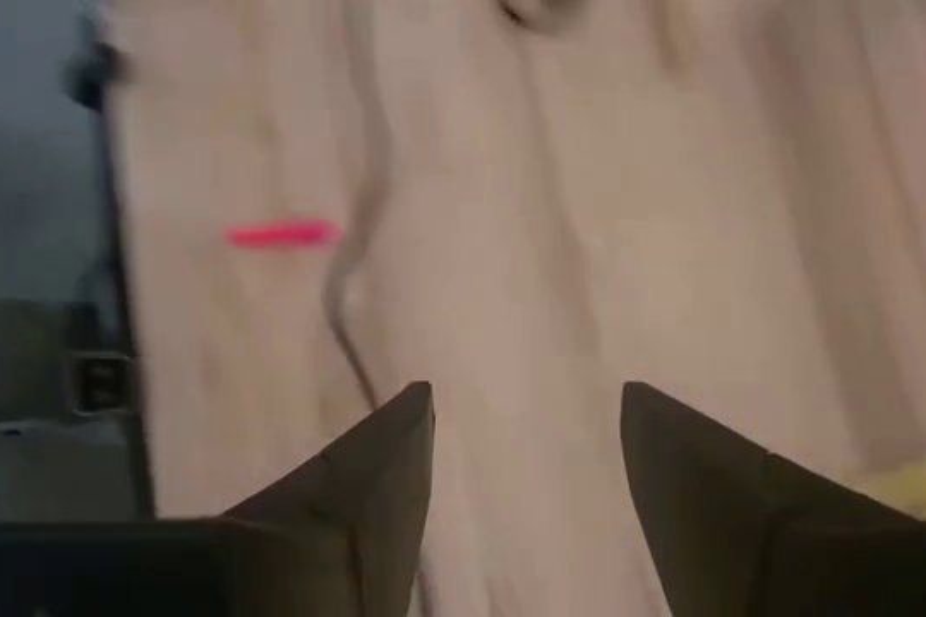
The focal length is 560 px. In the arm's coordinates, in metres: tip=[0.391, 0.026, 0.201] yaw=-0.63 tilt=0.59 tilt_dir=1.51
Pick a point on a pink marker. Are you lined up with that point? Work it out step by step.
Pink marker: pixel (306, 232)
Where the gripper would land: (625, 390)
Error right in the picture ≈ -0.207 m
Error up in the picture ≈ 0.106 m
Picture right, in the arm's axes = (cos(yaw), sin(yaw)) = (cos(-0.63), sin(-0.63)) = (0.808, -0.589)
Picture up, in the arm's axes = (-sin(yaw), cos(yaw)) = (0.589, 0.808)
Move = error right × picture right + error up × picture up = -0.207 × (0.808, -0.589) + 0.106 × (0.589, 0.808) = (-0.105, 0.208) m
Target = tip + move = (0.391, 0.026) + (-0.105, 0.208) = (0.286, 0.234) m
Distance to move = √((-0.105)² + 0.208²) = 0.233 m
Lined up (within 0.02 m)? 0.233 ≥ 0.02, so no
